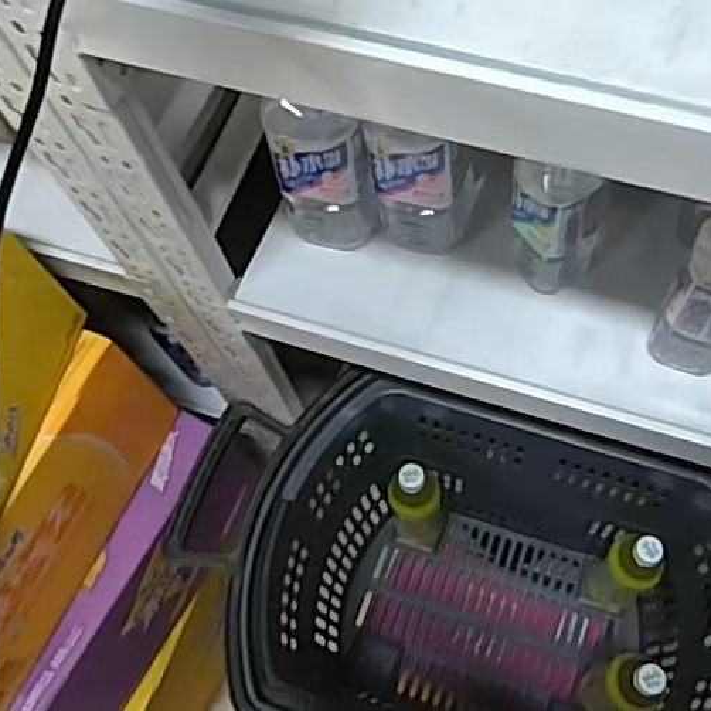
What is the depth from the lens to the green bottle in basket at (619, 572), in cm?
96.8
